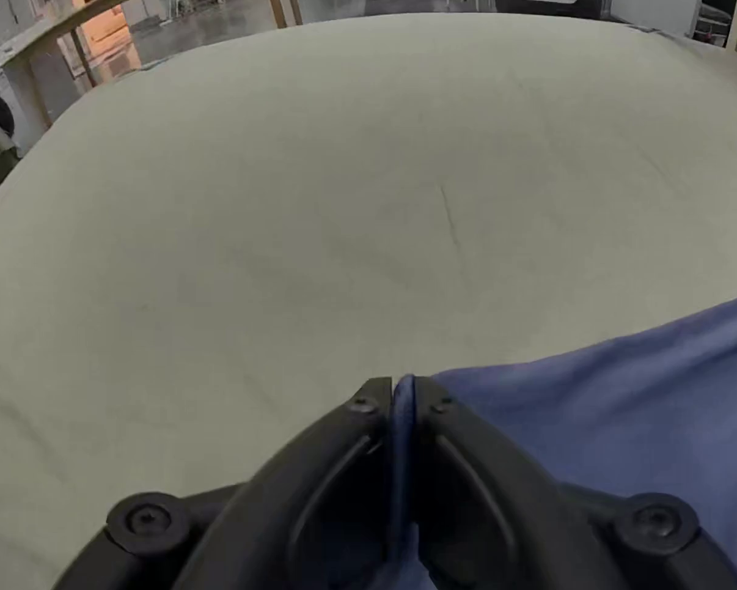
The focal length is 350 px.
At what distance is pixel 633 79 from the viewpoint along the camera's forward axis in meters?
0.348

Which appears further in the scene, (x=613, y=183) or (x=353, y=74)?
(x=353, y=74)

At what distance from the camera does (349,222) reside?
9.80 inches

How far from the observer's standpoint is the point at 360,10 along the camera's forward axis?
234.9 centimetres

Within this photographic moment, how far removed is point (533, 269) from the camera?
205 mm

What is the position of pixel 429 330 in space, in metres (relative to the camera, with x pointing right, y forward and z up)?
(0.034, 0.194, -0.020)

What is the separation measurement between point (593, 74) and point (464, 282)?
43.0 cm

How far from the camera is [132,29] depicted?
4.141 metres

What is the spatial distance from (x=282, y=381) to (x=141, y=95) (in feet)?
2.290

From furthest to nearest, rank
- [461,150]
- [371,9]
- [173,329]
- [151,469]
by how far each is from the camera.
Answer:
1. [371,9]
2. [461,150]
3. [173,329]
4. [151,469]

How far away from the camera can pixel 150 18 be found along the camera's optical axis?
403.4 centimetres

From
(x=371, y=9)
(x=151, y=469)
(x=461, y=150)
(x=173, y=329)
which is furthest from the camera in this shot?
(x=371, y=9)

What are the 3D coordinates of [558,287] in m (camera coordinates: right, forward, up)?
(0.117, 0.195, 0.001)

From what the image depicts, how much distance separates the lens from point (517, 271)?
0.205 m

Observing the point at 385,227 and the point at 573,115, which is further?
the point at 573,115

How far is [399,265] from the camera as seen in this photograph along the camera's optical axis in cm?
22.1

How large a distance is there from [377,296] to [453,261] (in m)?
0.054

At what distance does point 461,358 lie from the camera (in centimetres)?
18.2

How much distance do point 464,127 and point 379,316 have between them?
0.219 m

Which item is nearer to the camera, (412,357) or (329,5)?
(412,357)

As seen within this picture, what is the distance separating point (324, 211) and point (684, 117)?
47.8 cm

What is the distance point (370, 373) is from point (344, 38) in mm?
614

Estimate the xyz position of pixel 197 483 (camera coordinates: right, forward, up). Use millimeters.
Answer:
(-93, 160, -105)
